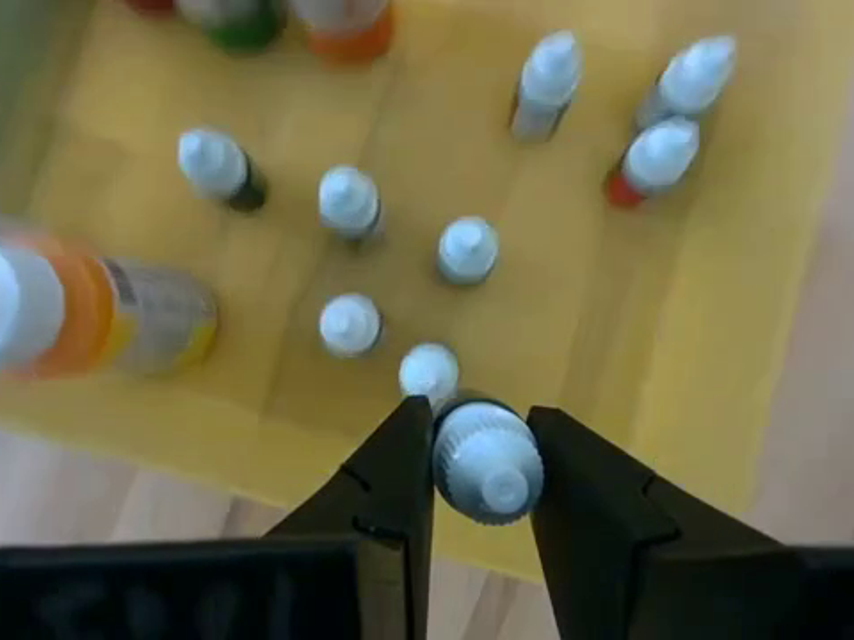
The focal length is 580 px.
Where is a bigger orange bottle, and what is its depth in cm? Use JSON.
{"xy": [27, 308], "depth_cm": 11.8}
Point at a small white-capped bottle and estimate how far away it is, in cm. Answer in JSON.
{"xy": [554, 68], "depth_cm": 17.0}
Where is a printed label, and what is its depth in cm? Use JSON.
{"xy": [162, 335], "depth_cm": 16.8}
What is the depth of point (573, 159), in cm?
21.1
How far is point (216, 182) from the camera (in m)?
0.176
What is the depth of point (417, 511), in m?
0.069
